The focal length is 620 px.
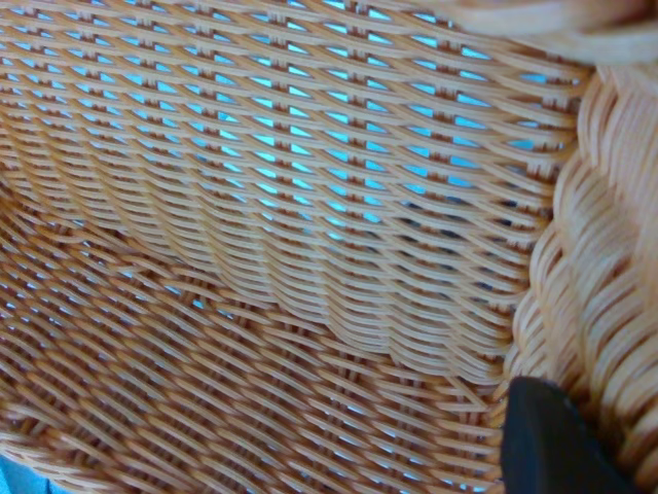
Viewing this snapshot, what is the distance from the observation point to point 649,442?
0.094 meters

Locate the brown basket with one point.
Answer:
(289, 258)

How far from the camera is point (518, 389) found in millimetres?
117

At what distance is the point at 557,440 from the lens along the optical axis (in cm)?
9.8

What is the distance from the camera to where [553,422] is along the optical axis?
0.103 m

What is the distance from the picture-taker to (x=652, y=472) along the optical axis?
9.3cm
